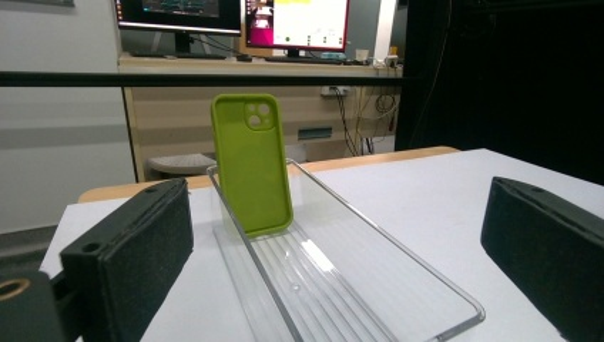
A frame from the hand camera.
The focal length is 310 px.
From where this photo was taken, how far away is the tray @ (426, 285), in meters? About 0.19 m.
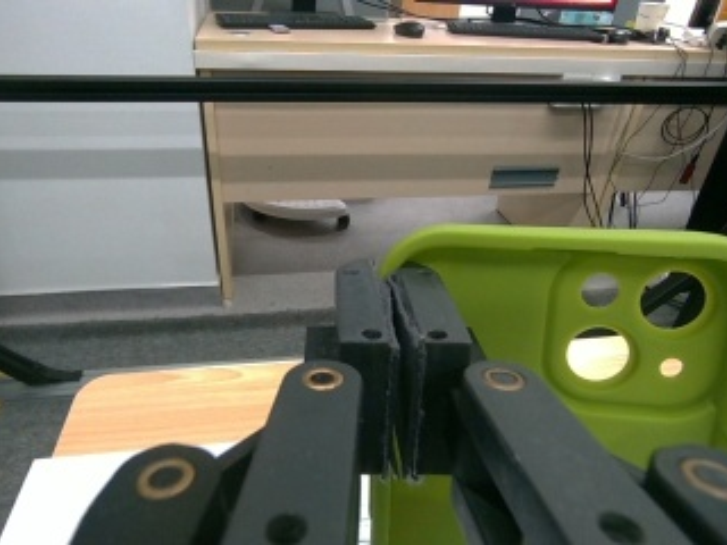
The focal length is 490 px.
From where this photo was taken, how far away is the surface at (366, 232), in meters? About 1.96 m.
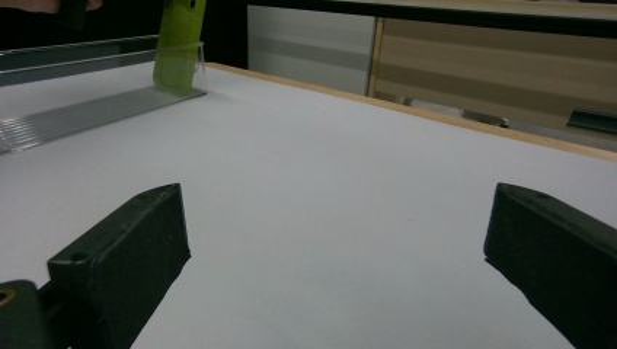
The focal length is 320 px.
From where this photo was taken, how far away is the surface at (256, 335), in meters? About 0.16 m.
